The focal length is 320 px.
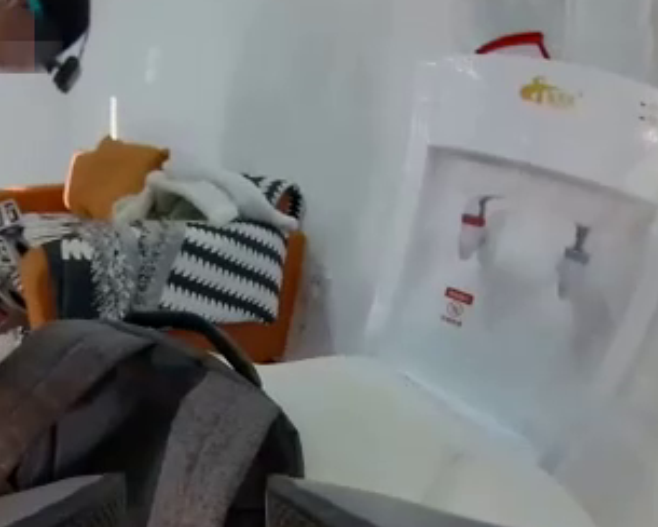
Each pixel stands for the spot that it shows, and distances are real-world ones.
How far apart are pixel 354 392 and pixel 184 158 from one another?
3.604ft

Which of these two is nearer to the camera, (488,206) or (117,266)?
(488,206)

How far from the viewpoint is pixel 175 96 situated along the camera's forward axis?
109.8 centimetres

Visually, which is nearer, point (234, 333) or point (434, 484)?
point (434, 484)

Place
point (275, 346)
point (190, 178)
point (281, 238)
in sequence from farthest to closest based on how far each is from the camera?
point (275, 346), point (281, 238), point (190, 178)

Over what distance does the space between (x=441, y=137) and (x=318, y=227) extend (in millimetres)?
508

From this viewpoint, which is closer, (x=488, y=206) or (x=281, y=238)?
(x=488, y=206)

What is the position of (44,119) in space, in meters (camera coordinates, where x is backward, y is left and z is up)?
(-1.680, 1.901, 1.162)

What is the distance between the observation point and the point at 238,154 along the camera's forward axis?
975mm

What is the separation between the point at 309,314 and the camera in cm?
89.3

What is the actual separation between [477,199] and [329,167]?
505 millimetres

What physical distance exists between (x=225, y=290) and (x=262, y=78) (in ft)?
2.11

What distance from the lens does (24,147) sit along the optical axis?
5.308ft

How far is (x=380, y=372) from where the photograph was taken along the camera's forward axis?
36.2 centimetres

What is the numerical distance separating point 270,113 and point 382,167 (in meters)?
0.37

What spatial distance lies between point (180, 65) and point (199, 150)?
14.11 inches

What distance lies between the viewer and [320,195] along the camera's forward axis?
84.0 cm

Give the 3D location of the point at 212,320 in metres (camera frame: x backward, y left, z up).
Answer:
(-0.588, 0.217, -0.108)

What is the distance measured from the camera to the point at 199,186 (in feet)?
2.08

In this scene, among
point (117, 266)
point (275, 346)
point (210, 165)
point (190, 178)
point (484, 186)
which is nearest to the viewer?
point (484, 186)

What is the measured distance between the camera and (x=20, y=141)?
158.4 centimetres

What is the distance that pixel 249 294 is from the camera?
660 millimetres

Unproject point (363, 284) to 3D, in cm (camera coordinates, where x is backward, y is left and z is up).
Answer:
(-80.1, -8.1, -4.7)
